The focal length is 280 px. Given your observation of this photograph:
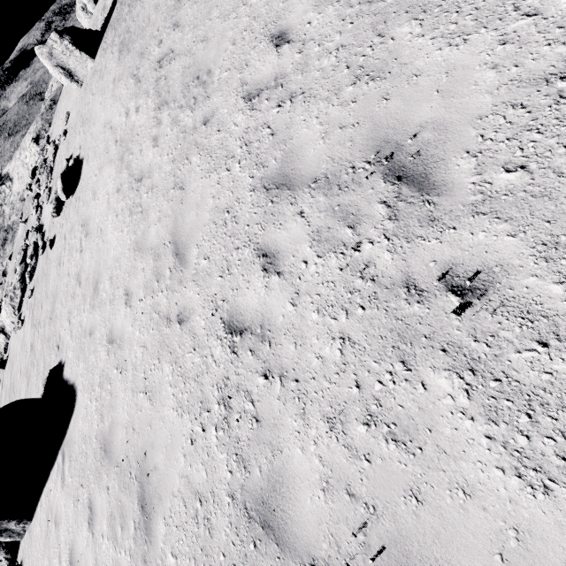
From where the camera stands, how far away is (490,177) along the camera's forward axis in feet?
8.55

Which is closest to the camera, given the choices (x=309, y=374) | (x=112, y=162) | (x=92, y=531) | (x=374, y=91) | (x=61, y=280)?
(x=309, y=374)

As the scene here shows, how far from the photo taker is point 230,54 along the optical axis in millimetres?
6031

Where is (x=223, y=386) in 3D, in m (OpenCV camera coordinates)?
(-0.82, 1.43, 3.90)

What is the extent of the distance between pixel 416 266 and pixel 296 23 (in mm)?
4901

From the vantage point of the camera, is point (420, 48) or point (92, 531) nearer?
point (420, 48)

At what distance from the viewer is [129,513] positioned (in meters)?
4.59

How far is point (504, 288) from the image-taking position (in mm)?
2348

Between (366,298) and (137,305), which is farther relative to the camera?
(137,305)

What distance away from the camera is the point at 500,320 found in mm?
2314

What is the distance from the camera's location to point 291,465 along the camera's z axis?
3047 millimetres

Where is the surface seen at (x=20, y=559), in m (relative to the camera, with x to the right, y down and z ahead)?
(-6.97, 7.35, 7.53)

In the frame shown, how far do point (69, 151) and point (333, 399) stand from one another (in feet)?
61.8

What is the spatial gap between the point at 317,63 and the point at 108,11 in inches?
831

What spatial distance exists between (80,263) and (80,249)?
2.27 ft

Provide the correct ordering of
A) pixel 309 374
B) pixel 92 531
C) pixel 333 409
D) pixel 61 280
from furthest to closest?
pixel 61 280 → pixel 92 531 → pixel 309 374 → pixel 333 409

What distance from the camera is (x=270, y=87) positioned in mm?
4871

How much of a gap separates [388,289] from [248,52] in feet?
18.5

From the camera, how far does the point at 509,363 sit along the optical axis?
2.22 metres

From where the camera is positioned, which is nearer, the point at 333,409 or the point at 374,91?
the point at 333,409

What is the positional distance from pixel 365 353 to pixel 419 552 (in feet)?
5.19

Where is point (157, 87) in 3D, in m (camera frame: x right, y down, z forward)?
(-3.64, -5.68, 8.24)

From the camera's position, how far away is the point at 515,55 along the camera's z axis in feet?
8.97
